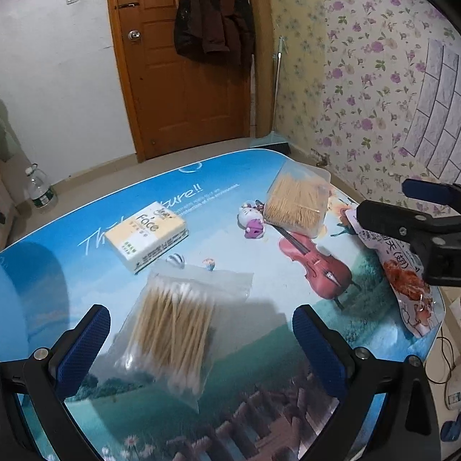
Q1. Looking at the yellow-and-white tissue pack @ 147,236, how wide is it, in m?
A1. 0.063 m

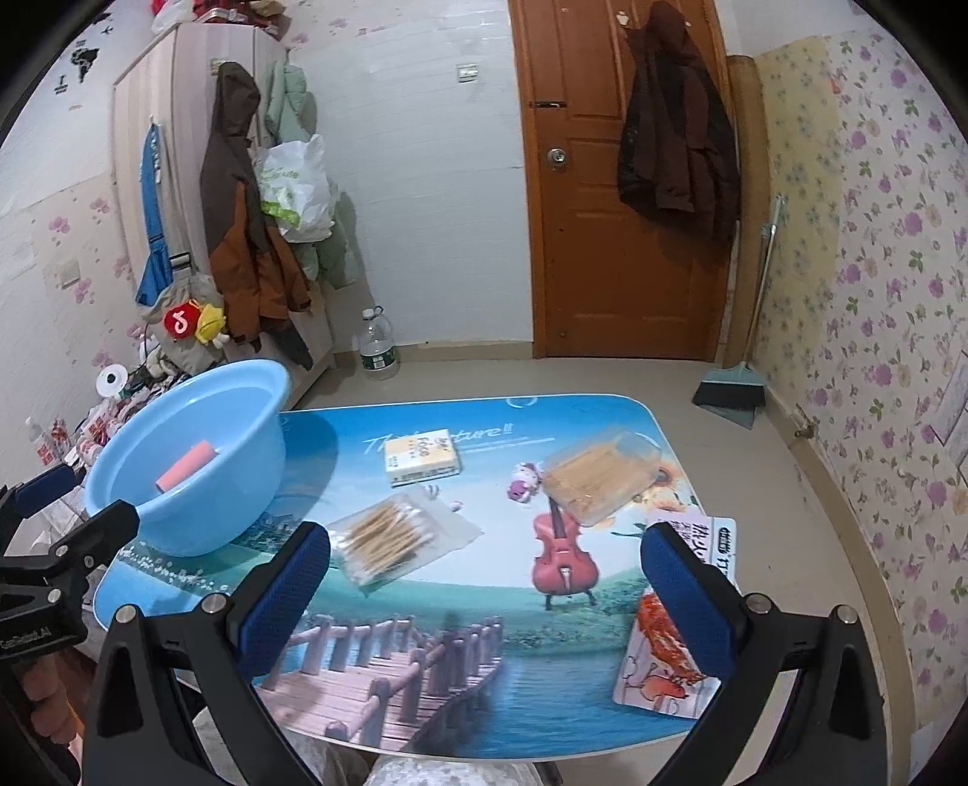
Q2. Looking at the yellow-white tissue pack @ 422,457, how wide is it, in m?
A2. 0.065 m

